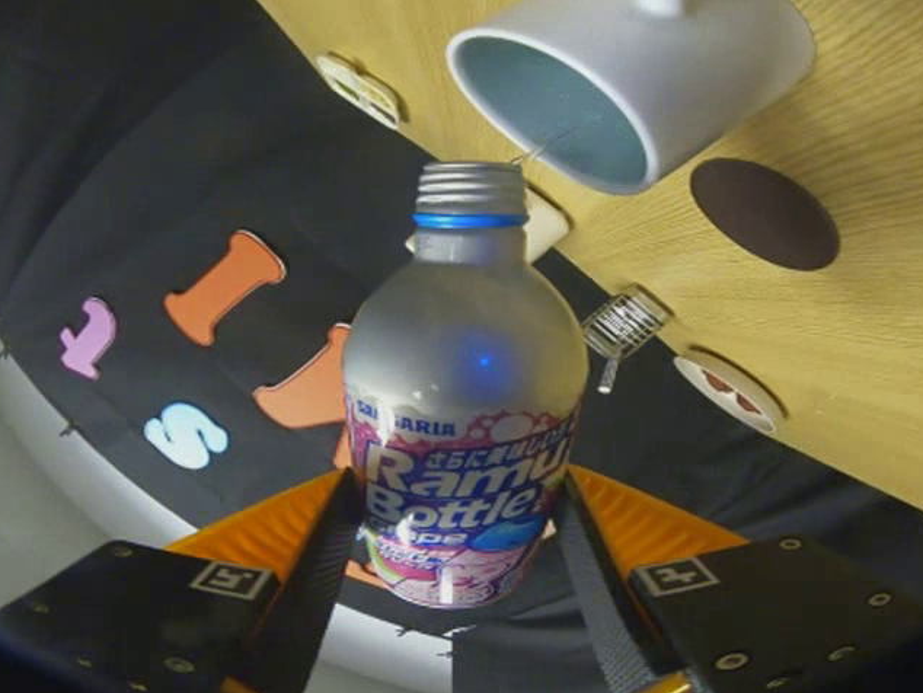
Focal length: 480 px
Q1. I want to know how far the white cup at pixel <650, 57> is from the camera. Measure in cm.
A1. 8.5 cm.

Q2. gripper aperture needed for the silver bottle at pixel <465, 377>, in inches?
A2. 2.3 in.

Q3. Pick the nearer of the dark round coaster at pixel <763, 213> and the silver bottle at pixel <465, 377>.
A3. The silver bottle.

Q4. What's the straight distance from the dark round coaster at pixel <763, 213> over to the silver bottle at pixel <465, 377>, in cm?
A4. 23.4 cm.

